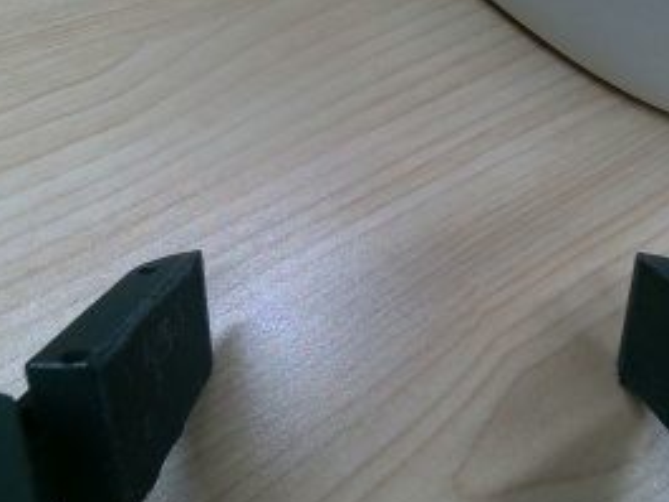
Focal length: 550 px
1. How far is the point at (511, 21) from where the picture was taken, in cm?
14 centimetres
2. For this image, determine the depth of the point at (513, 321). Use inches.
4 inches
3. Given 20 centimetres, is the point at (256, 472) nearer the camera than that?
yes
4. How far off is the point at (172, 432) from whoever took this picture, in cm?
8 centimetres
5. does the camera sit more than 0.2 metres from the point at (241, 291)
no
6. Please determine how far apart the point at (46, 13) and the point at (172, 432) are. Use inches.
5 inches
